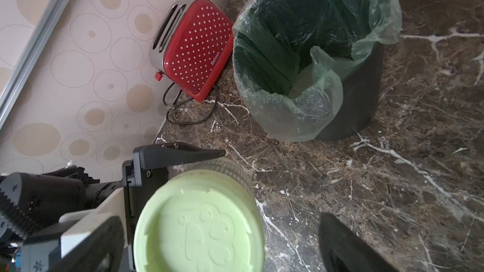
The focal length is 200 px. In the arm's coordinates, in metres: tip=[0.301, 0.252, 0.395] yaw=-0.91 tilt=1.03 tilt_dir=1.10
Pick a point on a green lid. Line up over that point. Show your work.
Green lid: at (198, 240)
Going straight down, the gripper lands at: (246, 223)
Offset right in the picture ≈ -0.031 m
Offset up in the picture ≈ -0.009 m
Picture right, in the arm's axes = (cos(yaw), sin(yaw)) = (cos(-0.91), sin(-0.91)) = (0.614, -0.790)
Picture up, in the arm's axes = (-sin(yaw), cos(yaw)) = (0.790, 0.614)
Move = offset right · picture right + offset up · picture up = -0.031 · (0.614, -0.790) + (-0.009) · (0.790, 0.614) = (-0.026, 0.019) m
New position = tip + move = (0.301, 0.252) + (-0.026, 0.019) = (0.275, 0.271) m
Length of the move = √((-0.026)² + 0.019²) = 0.032 m
Lined up already (within 0.02 m)? 0.032 ≥ 0.02, so no
